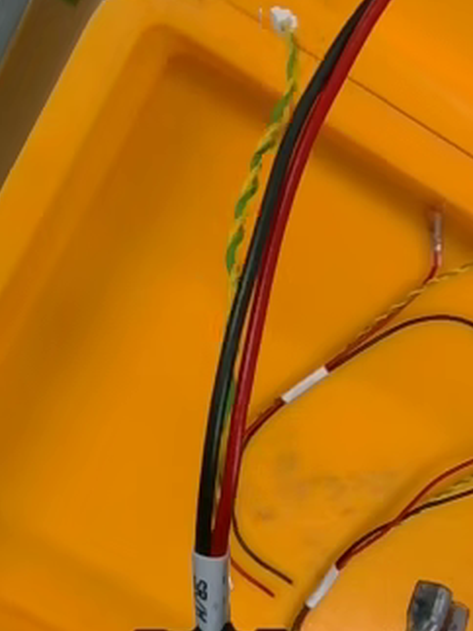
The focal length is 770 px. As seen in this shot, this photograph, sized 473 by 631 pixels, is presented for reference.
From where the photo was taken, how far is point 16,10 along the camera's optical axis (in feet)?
0.901

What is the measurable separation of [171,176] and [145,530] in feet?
0.539

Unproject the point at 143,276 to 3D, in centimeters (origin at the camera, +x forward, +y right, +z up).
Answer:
(33.0, -4.0, 1.7)

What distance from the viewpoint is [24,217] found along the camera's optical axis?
0.259 meters

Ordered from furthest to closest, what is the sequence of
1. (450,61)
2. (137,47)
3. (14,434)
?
(14,434), (450,61), (137,47)

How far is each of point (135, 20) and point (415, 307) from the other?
0.166 meters

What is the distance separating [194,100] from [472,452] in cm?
19.4

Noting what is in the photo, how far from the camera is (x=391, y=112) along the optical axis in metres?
0.245

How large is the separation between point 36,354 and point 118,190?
8.3 cm

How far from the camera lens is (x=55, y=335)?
13.33 inches

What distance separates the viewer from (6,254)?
0.262m

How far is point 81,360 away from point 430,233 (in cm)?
16.0

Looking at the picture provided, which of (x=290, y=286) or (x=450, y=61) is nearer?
(x=450, y=61)

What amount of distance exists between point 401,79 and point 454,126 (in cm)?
2.3

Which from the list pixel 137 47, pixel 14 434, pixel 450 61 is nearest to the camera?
pixel 137 47

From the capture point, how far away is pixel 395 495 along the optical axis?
0.353 m

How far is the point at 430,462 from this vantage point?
1.143 ft

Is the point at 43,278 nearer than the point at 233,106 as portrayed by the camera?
No

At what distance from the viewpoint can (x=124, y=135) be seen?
31.3cm

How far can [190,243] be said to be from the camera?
325 millimetres

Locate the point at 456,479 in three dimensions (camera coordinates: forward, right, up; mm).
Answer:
(350, 98, -73)

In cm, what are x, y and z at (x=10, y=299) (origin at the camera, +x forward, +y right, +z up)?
(29.6, -8.7, 0.6)

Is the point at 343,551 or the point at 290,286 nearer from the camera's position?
the point at 290,286
